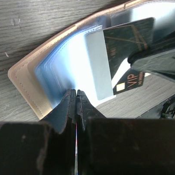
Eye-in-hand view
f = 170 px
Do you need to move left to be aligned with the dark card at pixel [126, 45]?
Nope.

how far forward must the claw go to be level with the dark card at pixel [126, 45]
Approx. 1 inch.

